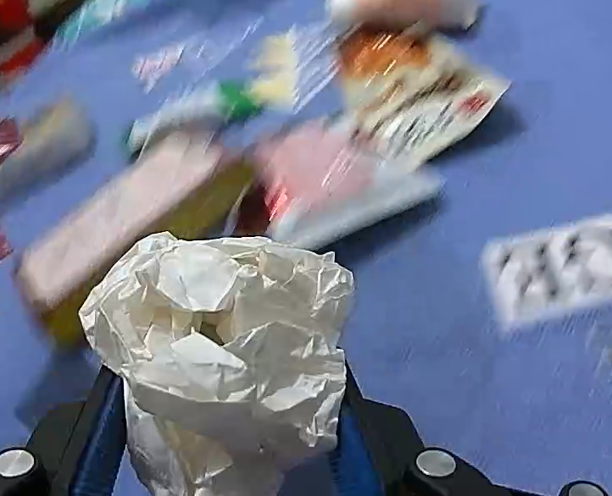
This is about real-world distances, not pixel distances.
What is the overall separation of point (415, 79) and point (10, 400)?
0.861ft

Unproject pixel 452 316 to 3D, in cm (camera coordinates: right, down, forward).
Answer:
(5.1, 2.4, 17.5)

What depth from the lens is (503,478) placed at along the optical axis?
0.133 meters

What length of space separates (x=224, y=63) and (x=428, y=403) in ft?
1.096

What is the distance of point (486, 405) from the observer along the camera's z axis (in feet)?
0.491

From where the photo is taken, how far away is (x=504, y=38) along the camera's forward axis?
0.294m

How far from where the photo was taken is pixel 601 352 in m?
0.146

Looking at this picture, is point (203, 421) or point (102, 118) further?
point (102, 118)

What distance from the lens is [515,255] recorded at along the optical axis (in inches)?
7.22

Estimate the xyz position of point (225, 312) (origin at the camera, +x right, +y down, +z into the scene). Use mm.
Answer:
(-16, 13, 101)

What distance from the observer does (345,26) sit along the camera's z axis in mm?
333

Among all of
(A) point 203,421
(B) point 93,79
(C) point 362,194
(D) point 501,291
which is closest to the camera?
(A) point 203,421

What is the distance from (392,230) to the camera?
212 mm

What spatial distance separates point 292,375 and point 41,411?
15.9 cm

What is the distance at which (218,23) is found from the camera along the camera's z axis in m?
0.496

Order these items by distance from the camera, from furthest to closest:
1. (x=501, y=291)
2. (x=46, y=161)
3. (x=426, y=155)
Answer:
(x=46, y=161) > (x=426, y=155) > (x=501, y=291)

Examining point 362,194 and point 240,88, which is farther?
point 240,88

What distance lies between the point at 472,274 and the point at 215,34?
387 mm

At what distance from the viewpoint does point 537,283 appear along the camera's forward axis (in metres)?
0.172

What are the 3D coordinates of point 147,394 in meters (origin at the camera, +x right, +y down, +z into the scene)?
(-0.029, 0.028, 0.092)

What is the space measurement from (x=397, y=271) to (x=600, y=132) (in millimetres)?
121

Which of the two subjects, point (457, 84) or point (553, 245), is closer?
point (553, 245)

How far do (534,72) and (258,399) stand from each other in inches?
9.76
